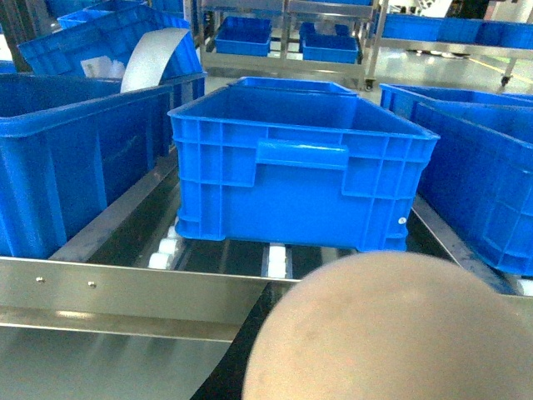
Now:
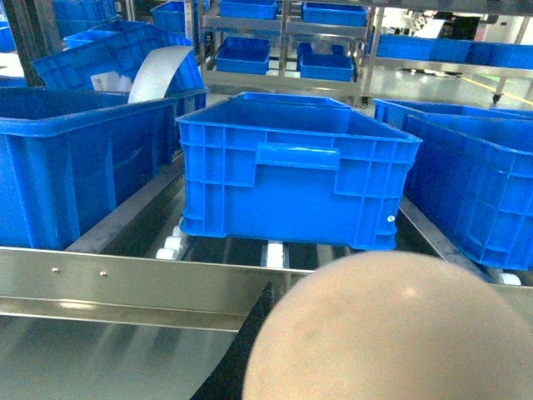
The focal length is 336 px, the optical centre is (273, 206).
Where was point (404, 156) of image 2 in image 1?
[419, 154]
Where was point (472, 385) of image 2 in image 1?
on the gripper
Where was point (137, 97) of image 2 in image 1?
[130, 84]
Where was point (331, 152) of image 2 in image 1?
[339, 150]
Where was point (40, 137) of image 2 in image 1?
[14, 137]
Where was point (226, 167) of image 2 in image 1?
[223, 165]
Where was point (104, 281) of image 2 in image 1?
[93, 291]
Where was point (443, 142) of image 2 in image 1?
[458, 135]
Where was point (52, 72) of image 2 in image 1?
[40, 56]
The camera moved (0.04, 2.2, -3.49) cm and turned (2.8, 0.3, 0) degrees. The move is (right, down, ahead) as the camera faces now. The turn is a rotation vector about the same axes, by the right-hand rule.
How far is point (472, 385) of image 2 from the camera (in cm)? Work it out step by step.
In image 1: it moves with the camera, so can't triangulate
Depth ≈ 6.1 cm
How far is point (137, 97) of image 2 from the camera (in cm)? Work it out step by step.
In image 1: (130, 84)
Lens distortion: small
With the camera's turn undone = (130, 84) rotated by (-2.8, -0.3, 0) degrees = (130, 102)
Parallax in x = 130 - 137 = -7 px, too small to triangulate
Depth ≈ 73.0 cm
